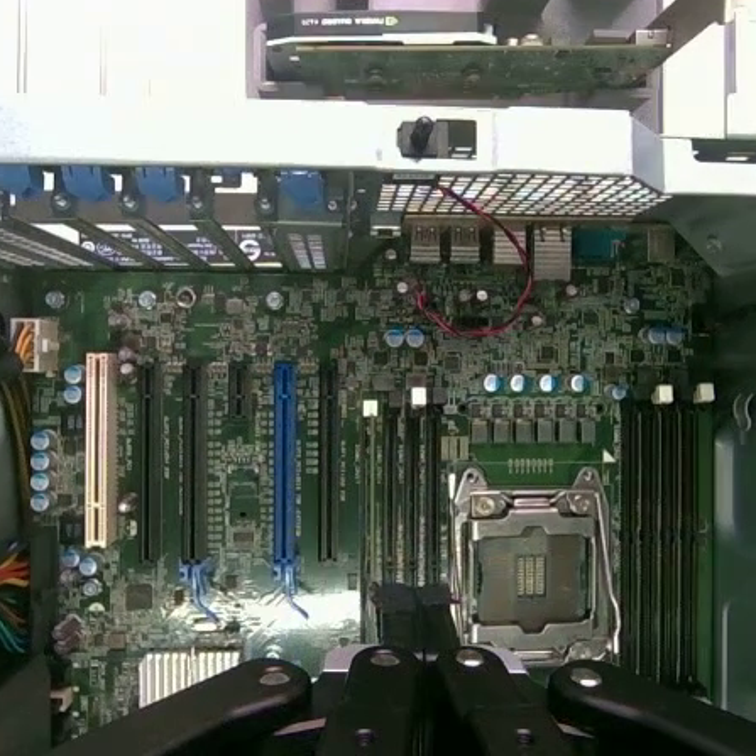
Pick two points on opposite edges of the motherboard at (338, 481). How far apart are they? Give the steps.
Actual size ≈ 27.6 cm
Edge pixels: (32, 505), (622, 459)
Size in the image = √((622 - 32)² + (505 - 459)²) = 592 px
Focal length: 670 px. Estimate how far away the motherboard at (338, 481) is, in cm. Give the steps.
Distance = focal length × actual size / size in the image = 670 × 27.6 / 592 = 31.2 cm
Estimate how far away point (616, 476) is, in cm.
32.3
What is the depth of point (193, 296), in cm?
31.0
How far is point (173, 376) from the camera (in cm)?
31.0
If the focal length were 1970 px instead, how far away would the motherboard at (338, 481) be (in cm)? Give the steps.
Distance = focal length × actual size / size in the image = 1970 × 27.6 / 592 = 91.8 cm
